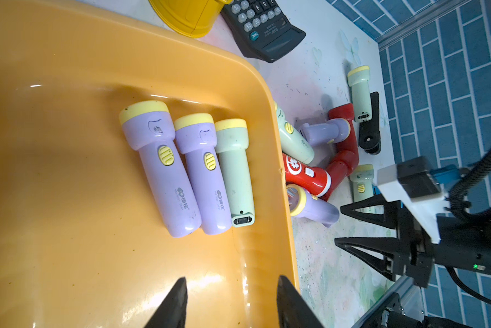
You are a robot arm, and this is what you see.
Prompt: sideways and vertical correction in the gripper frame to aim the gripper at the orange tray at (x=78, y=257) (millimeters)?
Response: Left 134 millimeters, down 46 millimeters.

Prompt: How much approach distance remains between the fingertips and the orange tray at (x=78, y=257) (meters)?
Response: 0.051 meters.

